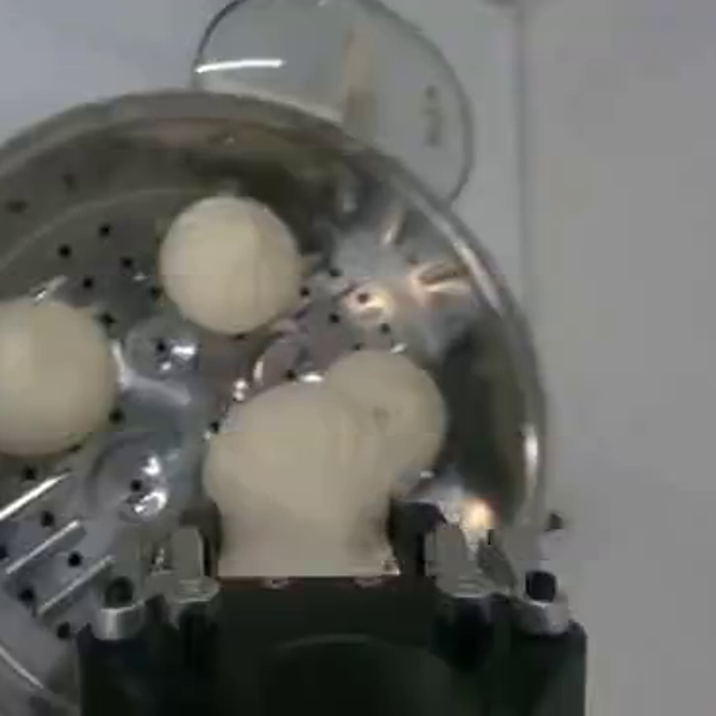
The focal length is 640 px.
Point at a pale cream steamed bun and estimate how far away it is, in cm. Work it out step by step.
Position in the image: (28, 357)
Endpoints: (29, 298), (29, 456)
Size in the image = 456 - 298 = 158 px
Real size: about 7.1 cm
Depth = focal length * real size / size in the image = 640 * 7.1 / 158 = 28.8 cm
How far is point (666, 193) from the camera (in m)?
0.671
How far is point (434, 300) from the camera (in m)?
0.344
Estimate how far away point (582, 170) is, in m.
0.654
